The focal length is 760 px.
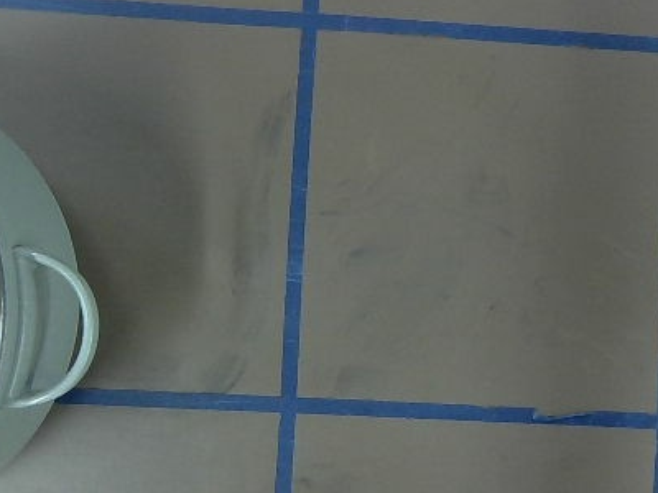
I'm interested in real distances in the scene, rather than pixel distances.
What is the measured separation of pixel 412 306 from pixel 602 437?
0.145 meters

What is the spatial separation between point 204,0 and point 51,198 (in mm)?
153

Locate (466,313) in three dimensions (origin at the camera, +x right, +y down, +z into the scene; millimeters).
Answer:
(85, 41, 469)

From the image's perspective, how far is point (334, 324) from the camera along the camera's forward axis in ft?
1.526

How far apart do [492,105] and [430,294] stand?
124 millimetres

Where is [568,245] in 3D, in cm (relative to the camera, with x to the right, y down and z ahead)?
(14.9, 0.0, 47.2)

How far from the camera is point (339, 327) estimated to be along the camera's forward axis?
46.5 centimetres

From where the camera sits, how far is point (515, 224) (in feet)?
1.547

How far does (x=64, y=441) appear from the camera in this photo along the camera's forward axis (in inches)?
17.97

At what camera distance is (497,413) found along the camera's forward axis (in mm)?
468

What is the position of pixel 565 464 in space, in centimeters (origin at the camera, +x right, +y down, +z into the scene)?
(14.6, 13.5, 46.9)

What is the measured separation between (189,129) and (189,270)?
0.283 ft

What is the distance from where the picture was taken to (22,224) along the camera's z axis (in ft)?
1.179

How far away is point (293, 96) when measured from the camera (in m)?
0.468

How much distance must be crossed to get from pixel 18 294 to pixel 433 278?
0.788 ft

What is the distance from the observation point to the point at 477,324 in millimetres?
469

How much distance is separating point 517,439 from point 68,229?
11.62 inches

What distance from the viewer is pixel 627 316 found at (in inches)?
18.62
